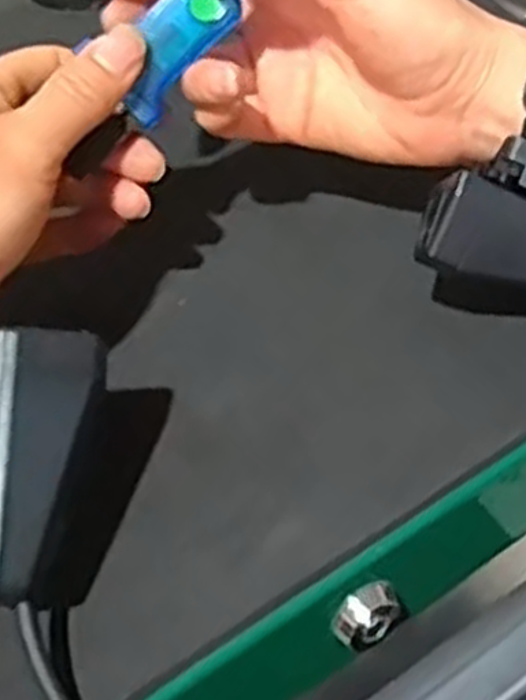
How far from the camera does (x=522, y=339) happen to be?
1.172ft

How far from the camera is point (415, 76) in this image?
0.327 meters

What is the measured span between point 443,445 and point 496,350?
4.3 centimetres

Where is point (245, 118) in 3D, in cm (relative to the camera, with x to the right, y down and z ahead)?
(-0.7, -8.6, 38.0)

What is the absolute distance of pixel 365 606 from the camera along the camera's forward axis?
1.047ft

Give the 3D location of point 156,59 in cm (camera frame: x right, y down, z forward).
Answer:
(-3.7, -10.0, 35.2)

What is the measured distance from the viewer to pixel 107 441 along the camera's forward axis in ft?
1.111

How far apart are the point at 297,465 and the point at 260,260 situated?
0.343ft

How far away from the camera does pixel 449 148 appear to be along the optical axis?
35.2 centimetres

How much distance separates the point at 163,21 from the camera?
0.349m

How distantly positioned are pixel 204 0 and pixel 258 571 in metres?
0.187

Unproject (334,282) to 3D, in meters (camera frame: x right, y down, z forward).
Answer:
(0.027, -0.026, 0.390)

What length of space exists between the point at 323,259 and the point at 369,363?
0.061 meters

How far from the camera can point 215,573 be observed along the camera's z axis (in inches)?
12.26

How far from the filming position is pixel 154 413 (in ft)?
1.178

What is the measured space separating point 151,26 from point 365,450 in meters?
0.160

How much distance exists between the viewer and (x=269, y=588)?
12.14 inches

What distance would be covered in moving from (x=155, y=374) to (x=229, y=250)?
68mm
